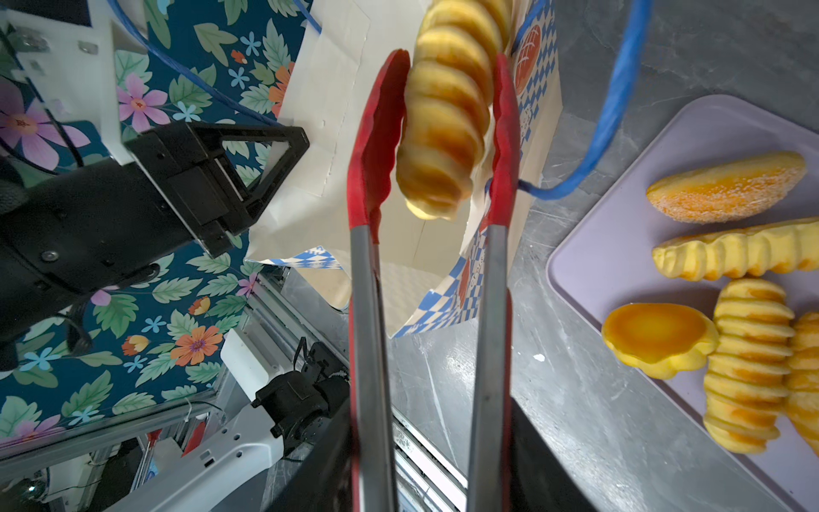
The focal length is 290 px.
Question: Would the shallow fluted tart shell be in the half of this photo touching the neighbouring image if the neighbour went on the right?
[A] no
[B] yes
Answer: [B] yes

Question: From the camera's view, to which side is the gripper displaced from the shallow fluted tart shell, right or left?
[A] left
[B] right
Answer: [A] left

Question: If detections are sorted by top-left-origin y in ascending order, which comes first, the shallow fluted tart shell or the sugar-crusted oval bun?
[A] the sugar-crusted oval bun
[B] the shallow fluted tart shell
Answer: [A] the sugar-crusted oval bun

